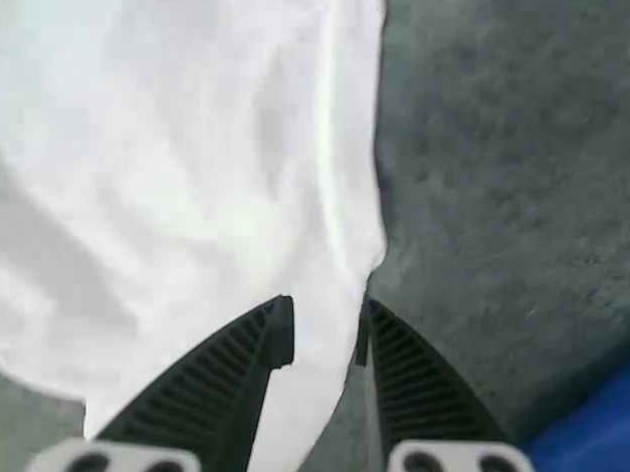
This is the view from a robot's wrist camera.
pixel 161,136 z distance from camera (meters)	0.209
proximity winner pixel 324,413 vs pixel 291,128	pixel 291,128
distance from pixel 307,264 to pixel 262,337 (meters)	0.110
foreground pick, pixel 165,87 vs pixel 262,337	pixel 262,337
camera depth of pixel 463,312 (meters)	0.236
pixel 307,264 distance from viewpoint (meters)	0.223
